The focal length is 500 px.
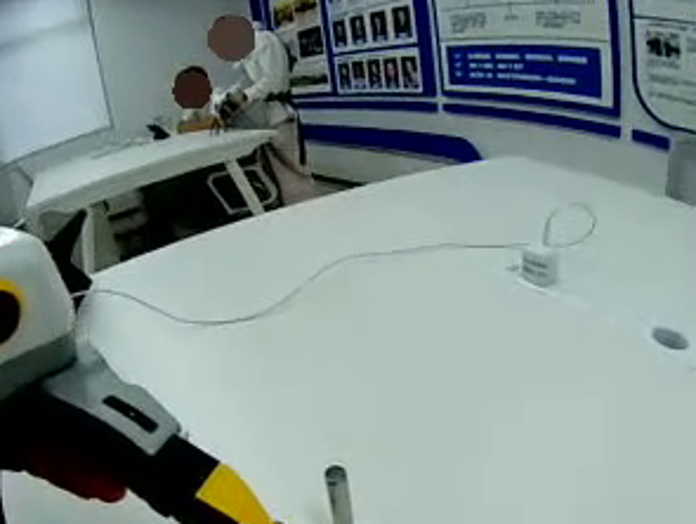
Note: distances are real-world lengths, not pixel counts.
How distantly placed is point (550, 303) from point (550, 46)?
86.02 inches

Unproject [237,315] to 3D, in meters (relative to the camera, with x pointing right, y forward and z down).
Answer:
(-0.122, 0.538, 0.057)

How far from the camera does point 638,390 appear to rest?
0.351 m

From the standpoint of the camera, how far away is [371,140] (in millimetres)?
3715

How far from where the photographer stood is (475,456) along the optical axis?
1.005 ft

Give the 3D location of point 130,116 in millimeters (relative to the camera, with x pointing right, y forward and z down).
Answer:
(-1932, 4153, -1429)

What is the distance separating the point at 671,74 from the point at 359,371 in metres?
2.111

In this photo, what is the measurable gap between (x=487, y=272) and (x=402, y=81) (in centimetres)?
290.4

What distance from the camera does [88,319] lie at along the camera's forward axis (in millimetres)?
586

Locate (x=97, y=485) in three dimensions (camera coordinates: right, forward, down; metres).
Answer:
(-0.112, 0.183, 0.094)

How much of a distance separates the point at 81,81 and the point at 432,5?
302.0cm

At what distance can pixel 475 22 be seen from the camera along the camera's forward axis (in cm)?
250.5

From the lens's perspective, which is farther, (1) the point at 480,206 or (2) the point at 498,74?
(2) the point at 498,74

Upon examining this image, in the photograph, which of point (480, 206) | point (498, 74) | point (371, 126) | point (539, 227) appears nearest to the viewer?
point (539, 227)

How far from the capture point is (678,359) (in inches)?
15.06

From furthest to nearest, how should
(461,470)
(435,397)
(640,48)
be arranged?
1. (640,48)
2. (435,397)
3. (461,470)

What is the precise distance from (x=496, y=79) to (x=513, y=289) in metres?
2.357

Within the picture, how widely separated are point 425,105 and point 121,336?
2903mm

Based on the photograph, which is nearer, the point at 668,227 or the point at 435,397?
the point at 435,397

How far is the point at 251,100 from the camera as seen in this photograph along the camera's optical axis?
2483 millimetres

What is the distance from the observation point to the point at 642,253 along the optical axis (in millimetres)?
618

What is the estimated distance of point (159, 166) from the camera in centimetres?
205.7

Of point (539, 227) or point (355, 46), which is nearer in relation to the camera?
point (539, 227)
